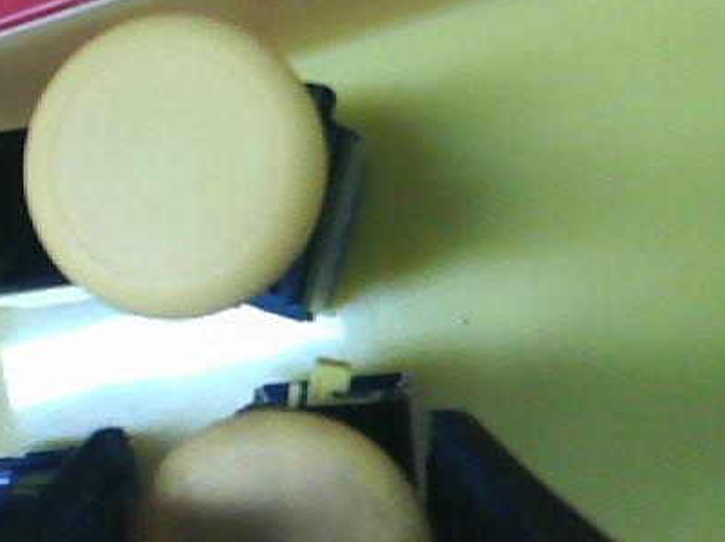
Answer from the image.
- How far away does the yellow tray sit from the point where this was shot? I need it in cm. Digits only.
= 17.5
- For a 8 centimeters opening, is the yellow cap at (176, 154) narrow enough? Return a boolean.
= true
- At what distance from the camera does the yellow cap at (176, 154) appear? I need it in cm. Digits only.
= 11.0
